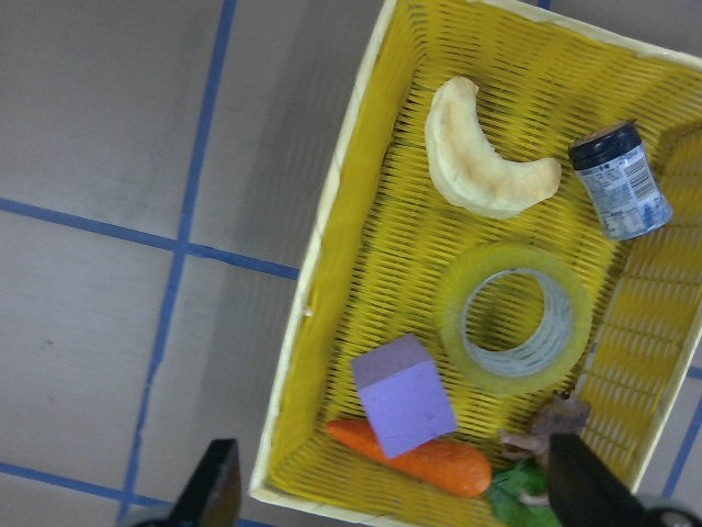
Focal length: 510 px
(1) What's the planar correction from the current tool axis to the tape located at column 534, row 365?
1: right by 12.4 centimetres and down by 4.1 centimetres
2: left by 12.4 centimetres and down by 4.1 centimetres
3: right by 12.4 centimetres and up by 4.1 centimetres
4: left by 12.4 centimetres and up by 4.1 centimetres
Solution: 1
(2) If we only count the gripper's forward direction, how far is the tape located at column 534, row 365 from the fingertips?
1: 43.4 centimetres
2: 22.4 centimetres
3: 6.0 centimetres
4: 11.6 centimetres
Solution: 2
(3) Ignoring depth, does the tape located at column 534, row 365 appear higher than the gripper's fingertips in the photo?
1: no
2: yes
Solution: 2
